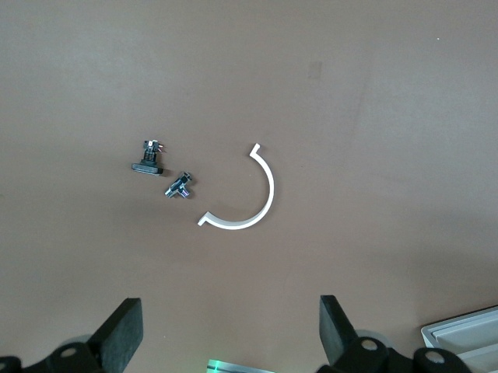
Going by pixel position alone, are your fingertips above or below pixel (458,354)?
above
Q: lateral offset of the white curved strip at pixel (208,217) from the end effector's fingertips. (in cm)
left by 7.5
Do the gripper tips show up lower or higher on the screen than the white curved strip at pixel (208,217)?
lower
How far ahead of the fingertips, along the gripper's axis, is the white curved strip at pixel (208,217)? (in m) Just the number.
0.428
